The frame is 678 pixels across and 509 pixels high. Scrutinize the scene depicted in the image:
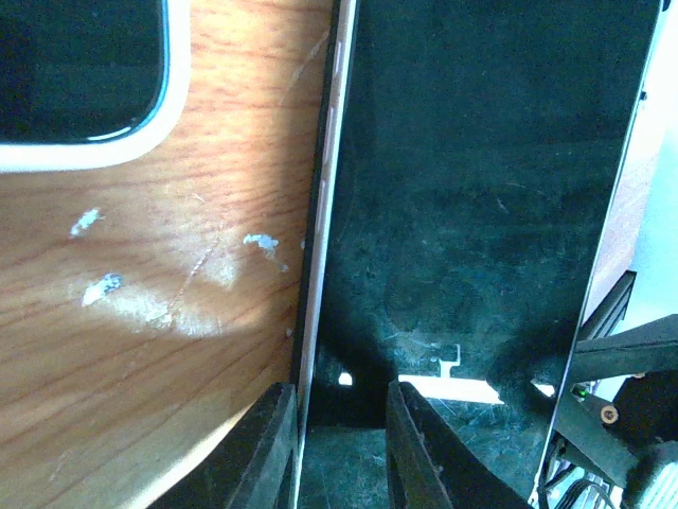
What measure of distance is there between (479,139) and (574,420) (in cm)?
9.9

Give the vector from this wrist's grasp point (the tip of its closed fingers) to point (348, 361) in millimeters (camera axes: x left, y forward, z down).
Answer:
(-2, 7, -9)

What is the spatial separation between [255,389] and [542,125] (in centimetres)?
9.2

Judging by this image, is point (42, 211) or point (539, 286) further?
point (539, 286)

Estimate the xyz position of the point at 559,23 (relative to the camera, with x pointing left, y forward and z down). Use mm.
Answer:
(-49, 89, -50)

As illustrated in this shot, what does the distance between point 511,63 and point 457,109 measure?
1.5 centimetres

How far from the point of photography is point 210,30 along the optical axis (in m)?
0.071

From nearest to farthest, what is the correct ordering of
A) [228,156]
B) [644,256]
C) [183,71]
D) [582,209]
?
[183,71] → [228,156] → [582,209] → [644,256]

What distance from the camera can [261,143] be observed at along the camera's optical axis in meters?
0.085

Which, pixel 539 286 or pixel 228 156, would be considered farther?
pixel 539 286

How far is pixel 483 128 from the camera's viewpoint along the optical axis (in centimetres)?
9.3

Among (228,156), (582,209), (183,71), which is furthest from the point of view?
(582,209)

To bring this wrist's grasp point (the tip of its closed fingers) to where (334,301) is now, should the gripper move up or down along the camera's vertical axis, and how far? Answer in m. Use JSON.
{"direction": "up", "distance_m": 0.024}

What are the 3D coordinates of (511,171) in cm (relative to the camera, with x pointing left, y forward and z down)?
(-4.1, 9.7, -2.0)

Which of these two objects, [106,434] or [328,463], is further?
[328,463]

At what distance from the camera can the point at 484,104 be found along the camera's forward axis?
0.301 feet

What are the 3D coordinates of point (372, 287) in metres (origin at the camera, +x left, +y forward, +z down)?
(-0.009, 0.098, 0.008)

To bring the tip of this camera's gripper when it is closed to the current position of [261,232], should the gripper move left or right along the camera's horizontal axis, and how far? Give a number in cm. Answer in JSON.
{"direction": "left", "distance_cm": 1.7}

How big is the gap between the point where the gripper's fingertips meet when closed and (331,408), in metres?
0.009

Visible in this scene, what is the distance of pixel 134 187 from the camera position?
0.225ft

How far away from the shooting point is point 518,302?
107 mm

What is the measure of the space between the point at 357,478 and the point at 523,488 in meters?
0.051

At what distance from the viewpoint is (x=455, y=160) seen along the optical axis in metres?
0.094

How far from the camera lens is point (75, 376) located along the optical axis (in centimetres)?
6.9

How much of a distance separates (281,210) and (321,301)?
2.3cm

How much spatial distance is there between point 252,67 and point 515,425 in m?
0.113

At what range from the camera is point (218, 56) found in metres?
0.074
